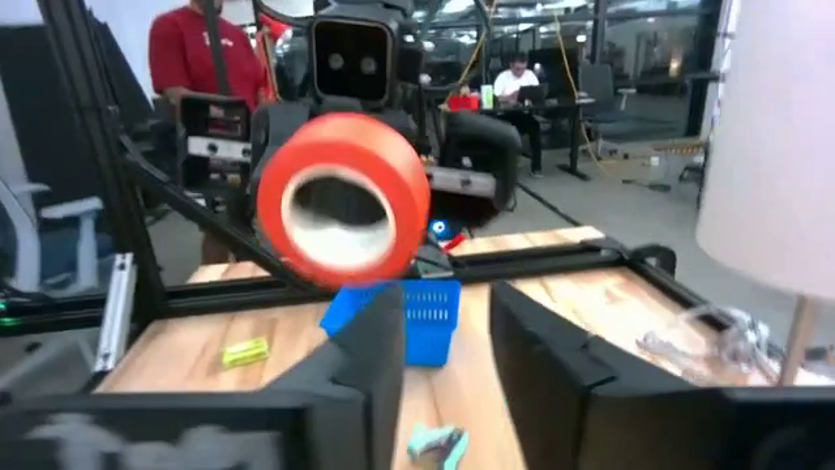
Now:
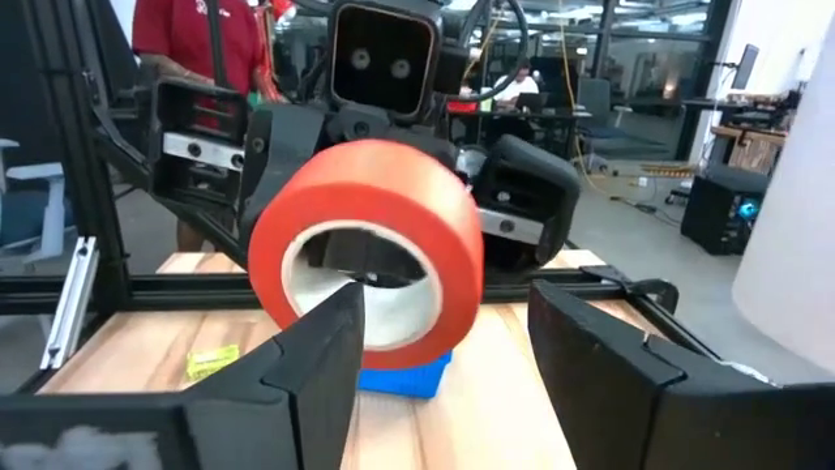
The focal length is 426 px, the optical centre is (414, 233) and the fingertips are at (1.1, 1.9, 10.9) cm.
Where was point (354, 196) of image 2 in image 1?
[325, 150]
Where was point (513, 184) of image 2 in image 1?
[468, 148]
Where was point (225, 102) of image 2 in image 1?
[232, 108]
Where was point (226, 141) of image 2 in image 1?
[237, 139]
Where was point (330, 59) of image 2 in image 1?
[312, 64]
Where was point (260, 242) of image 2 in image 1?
[263, 192]
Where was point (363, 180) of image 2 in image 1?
[331, 138]
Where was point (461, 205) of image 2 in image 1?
[406, 156]
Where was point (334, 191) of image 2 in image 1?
[311, 147]
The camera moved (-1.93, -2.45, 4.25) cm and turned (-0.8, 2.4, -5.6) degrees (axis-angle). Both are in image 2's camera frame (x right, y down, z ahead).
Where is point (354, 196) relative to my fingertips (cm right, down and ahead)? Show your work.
In image 1: (325, 150)
Lens distortion: small
With the camera's turn undone = (325, 150) rotated by (0.8, -2.4, 5.6) degrees = (315, 134)
Shift in y = 134 − 196 = -62 px
Pixels from centre = 134 − 233 = -99 px
Depth = (focal length × move down − pixels from centre × move ahead) / shift = (426 × (-2.45) − (-99) × 4.25) / (-62) = (-1043.7 − (-420.75)) / (-62) = -622.95 / (-62) = 10.0 cm
Right of the camera = (x − centre x) × depth / focal length = (354 − 414) × 10.0 / 426 = -1.4 cm
Down from the camera = (y − centre y) × depth / focal length = (196 − 233) × 10.0 / 426 = -0.9 cm
From the fingertips = (right, down, depth) − fingertips = (-1.4, -0.9, 10.0) − (1.1, 1.9, 10.9) = (-2.5, -2.8, -0.9) cm
If I closed now, would that point be between the fingertips? no
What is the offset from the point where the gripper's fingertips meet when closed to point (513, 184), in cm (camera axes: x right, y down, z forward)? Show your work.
In image 1: (468, 148)
Lens distortion: small
With the camera's turn undone = (468, 148) rotated by (0.8, -2.4, 5.6) degrees = (458, 147)
Shift in x = 458 − 513 = -55 px
Pixels from centre = 458 − 414 = 44 px
Depth = (focal length × move right − pixels from centre × move ahead) / shift = (426 × (-1.93) − 44 × 4.25) / (-55) = (-822.18 − 187) / (-55) = -1009.18 / (-55) = 18.3 cm
Right of the camera = (x − centre x) × depth / focal length = (513 − 414) × 18.3 / 426 = 4.3 cm
Down from the camera = (y − centre y) × depth / focal length = (184 − 233) × 18.3 / 426 = -2.1 cm
From the fingertips = (right, down, depth) − fingertips = (4.3, -2.1, 18.3) − (1.1, 1.9, 10.9) = (3.2, -4.0, 7.4) cm
If I closed now, would that point be between the fingertips? no
